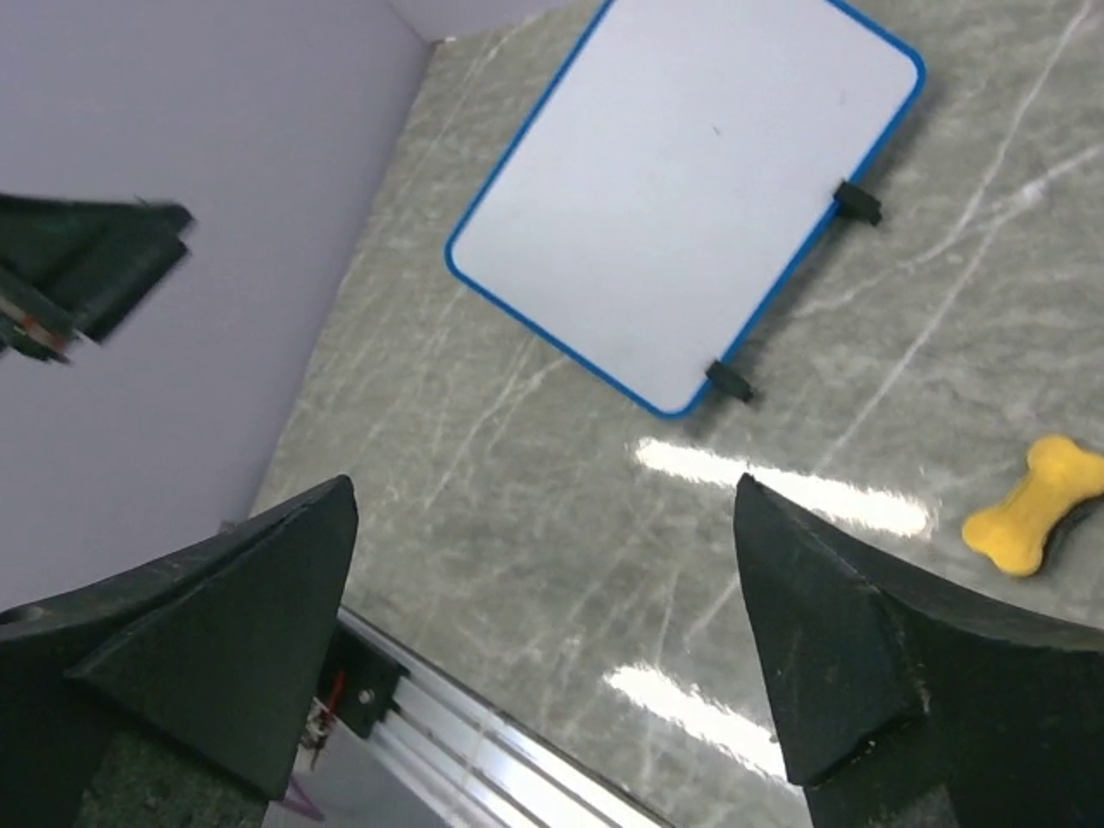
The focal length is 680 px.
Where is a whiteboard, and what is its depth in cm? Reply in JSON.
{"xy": [658, 197], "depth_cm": 46.7}
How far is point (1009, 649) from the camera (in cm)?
5.9
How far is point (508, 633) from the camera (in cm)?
54.1
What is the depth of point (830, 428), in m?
0.437
